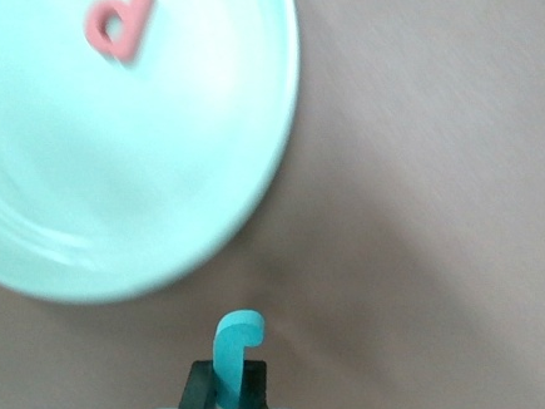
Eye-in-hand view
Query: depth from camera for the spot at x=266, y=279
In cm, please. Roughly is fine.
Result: 22 centimetres
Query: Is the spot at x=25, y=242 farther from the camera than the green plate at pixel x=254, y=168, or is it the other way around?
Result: the spot at x=25, y=242
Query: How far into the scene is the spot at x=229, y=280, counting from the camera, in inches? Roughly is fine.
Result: 9 inches
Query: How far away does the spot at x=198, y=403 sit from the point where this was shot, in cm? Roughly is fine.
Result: 13 centimetres
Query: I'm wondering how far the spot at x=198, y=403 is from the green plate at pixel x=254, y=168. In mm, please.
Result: 87 millimetres
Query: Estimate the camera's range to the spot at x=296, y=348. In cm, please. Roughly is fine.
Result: 22 centimetres
